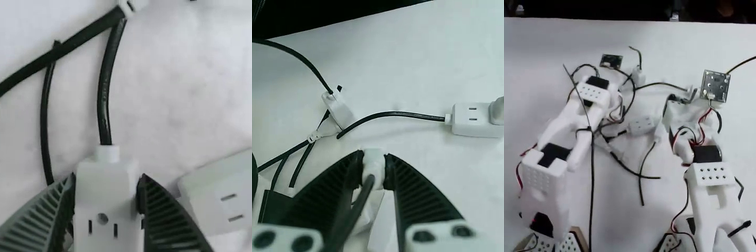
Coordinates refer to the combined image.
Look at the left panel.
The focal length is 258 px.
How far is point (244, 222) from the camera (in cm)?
13.1
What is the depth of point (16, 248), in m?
0.08
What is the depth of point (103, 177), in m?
0.12
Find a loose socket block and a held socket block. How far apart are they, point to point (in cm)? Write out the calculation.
Loose socket block: pixel (233, 190), depth ≈ 12.6 cm
Held socket block: pixel (105, 228), depth ≈ 12.3 cm
Difference in the image plane ≈ 6.4 cm
Depth difference = 12.6 - 12.3 = 0.3 cm
Straight-line distance = sqrt(difference in the image plane^2 + depth difference^2) = sqrt(6.4^2 + 0.3^2) = 6.4 cm
